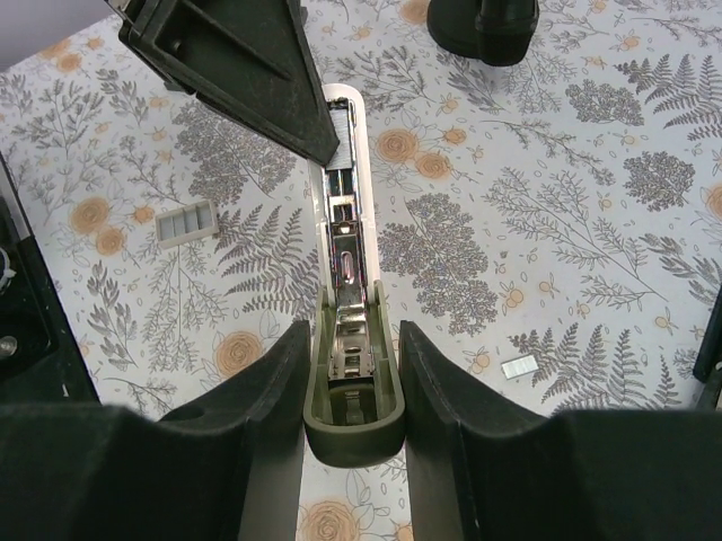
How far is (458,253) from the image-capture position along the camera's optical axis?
373 millimetres

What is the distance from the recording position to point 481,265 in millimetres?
367

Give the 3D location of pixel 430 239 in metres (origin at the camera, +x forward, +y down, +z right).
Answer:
(0.380, -0.031, 0.059)

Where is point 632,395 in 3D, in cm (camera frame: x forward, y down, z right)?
(31.8, 8.7, 19.6)

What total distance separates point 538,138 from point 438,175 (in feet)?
0.330

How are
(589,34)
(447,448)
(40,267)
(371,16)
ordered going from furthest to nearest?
(371,16) > (589,34) > (40,267) > (447,448)

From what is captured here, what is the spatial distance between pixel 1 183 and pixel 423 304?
0.451m

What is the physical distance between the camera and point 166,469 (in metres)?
0.047

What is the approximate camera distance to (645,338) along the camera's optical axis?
0.331 m

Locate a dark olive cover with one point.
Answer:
(352, 423)

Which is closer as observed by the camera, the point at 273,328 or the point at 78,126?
the point at 273,328

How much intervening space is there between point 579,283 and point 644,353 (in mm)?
69

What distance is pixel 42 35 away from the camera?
1.785 ft

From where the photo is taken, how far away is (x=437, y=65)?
0.452m

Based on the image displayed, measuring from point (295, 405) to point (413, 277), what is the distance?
10.42 inches

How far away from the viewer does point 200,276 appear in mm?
389

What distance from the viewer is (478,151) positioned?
40.8 cm

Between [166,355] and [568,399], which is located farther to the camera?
[166,355]
